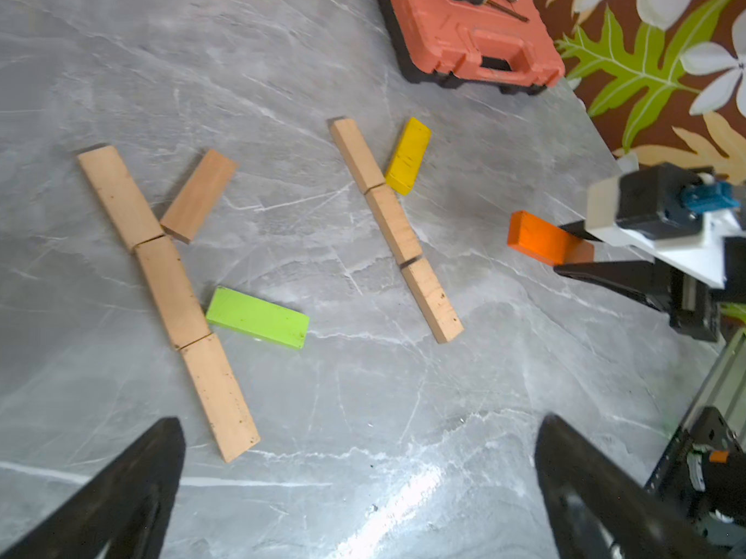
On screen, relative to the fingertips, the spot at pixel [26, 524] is lower.
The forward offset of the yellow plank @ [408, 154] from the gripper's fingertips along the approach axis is 336 millimeters.
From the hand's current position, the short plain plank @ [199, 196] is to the left.
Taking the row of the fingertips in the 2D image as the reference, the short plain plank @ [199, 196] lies above it.
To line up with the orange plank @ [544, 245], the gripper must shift right.
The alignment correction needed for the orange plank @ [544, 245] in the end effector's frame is 156 millimeters to the right and 59 millimeters down.
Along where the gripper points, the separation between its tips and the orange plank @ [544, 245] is 205 millimeters.
